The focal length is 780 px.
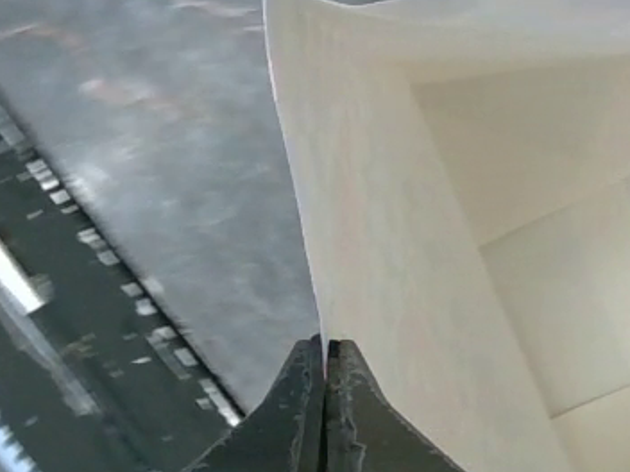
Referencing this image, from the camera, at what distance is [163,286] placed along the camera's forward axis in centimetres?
41.1

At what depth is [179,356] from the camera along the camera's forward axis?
1.355 feet

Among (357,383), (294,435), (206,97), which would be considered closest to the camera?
(294,435)

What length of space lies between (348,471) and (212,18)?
13.49 inches

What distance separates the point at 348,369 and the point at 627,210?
275mm

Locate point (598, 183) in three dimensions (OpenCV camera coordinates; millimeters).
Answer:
(132, -24, 357)

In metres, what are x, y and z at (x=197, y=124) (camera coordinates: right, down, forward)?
(-0.060, -0.057, 0.400)

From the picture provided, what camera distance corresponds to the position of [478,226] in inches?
14.40

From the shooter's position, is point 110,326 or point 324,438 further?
point 110,326

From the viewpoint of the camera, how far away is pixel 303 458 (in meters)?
0.087

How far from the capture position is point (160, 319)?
414 millimetres

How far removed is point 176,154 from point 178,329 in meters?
0.093

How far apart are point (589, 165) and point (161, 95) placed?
214mm

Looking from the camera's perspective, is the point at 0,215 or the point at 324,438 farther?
the point at 0,215

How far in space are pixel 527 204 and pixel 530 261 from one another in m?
0.027

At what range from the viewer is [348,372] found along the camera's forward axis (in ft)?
0.395

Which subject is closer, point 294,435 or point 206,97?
point 294,435

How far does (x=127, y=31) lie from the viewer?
0.402 metres

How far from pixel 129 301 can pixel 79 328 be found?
0.033 meters

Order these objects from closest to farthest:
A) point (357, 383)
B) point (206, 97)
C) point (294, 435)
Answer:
point (294, 435)
point (357, 383)
point (206, 97)

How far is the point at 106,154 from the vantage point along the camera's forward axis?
0.410 m

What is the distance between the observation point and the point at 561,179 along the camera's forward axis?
0.359 meters

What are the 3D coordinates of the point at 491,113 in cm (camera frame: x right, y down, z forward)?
(8.2, -5.7, 36.1)
